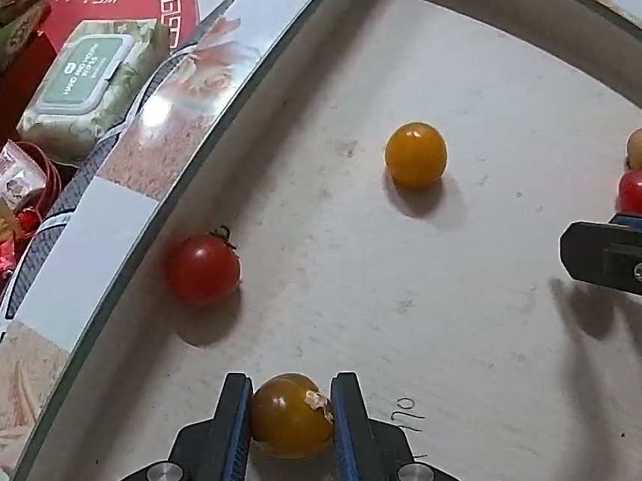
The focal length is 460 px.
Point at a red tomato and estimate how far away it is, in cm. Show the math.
Position in the image: (201, 268)
Edge pixels: (167, 285), (239, 256)
Apparent size = √((239 − 167)² + (285 − 256)²) = 78 px
Real size ≈ 2.3 cm
Distance = focal length × real size / apparent size = 460 × 2.3 / 78 = 13.6 cm
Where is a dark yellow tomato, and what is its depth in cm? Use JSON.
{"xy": [291, 414], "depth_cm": 11.1}
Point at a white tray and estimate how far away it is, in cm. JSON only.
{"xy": [511, 73], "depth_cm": 18.0}
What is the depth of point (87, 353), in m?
0.11
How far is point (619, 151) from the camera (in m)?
0.17
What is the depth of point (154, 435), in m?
0.13
